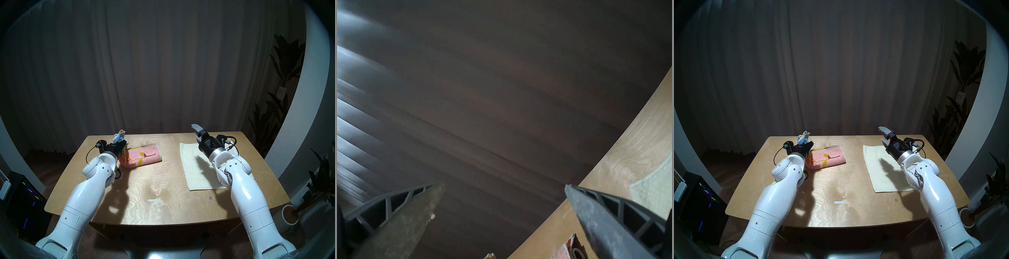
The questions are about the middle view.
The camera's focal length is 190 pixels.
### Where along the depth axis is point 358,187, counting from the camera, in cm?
~174.7 cm.

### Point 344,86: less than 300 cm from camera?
Yes.

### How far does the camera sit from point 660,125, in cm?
~26.6 cm.

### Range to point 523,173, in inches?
~44.8 in.

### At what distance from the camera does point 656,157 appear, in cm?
~25.1 cm.

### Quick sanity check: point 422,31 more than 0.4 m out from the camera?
Yes.

